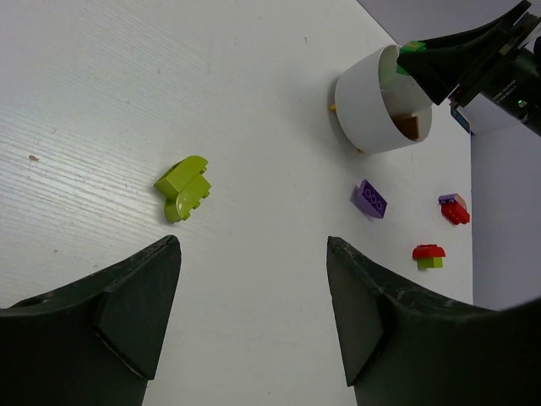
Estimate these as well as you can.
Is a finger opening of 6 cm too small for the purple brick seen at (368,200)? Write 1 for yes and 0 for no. 0
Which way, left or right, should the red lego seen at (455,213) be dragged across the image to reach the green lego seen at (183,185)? Left
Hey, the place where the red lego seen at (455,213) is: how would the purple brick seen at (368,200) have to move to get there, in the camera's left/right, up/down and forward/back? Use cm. 23.8 cm to the right, 2.4 cm down, 17.5 cm forward
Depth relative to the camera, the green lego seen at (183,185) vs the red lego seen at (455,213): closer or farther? Closer
